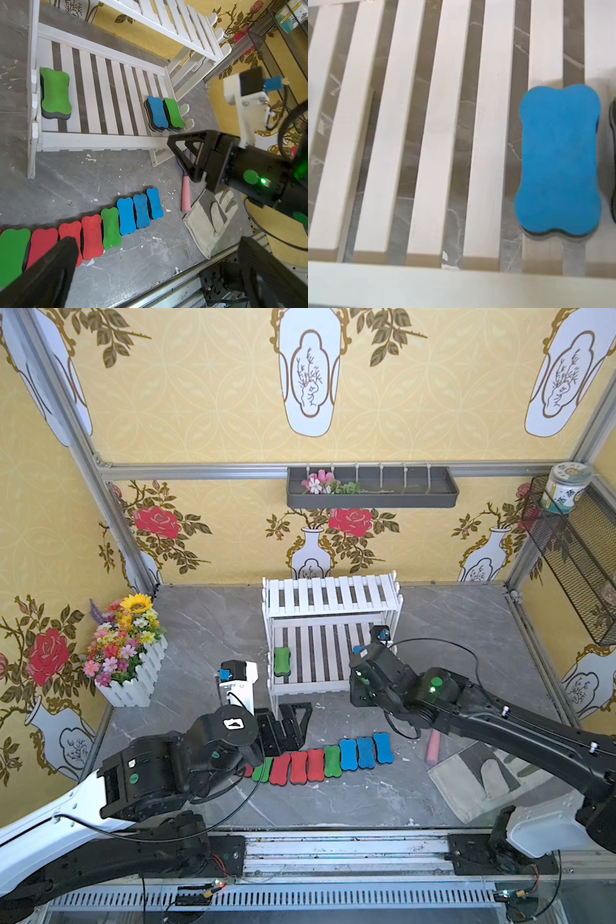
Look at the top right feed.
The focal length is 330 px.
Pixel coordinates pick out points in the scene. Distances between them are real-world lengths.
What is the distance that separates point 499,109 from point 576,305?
0.107 m

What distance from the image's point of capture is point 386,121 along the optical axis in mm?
213

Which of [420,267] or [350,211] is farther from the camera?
[350,211]

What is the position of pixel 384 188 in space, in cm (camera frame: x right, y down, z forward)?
(-4.4, 2.0, 19.7)

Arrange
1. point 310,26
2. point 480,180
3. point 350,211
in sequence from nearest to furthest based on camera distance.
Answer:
1. point 480,180
2. point 350,211
3. point 310,26

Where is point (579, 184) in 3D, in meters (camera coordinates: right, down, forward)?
(0.054, 0.014, 0.148)

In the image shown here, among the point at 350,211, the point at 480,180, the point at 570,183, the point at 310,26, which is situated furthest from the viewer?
the point at 310,26

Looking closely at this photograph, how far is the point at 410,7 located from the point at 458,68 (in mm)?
61

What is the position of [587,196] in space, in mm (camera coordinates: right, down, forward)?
(57, 19, 145)

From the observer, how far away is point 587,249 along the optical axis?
0.502 ft

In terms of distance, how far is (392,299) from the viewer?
0.528 ft

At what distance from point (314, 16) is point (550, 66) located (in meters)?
0.181

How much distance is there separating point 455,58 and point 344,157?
9.0cm

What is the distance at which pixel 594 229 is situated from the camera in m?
0.144

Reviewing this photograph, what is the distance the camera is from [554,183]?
0.495 feet

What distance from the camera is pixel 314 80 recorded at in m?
0.240

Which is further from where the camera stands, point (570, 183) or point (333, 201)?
point (333, 201)

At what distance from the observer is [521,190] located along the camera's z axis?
154mm

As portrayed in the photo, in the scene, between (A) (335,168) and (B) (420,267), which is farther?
(A) (335,168)

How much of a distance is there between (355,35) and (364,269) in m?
0.152

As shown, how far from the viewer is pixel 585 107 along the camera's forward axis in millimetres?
163

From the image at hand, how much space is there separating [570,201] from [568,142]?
2.7 centimetres
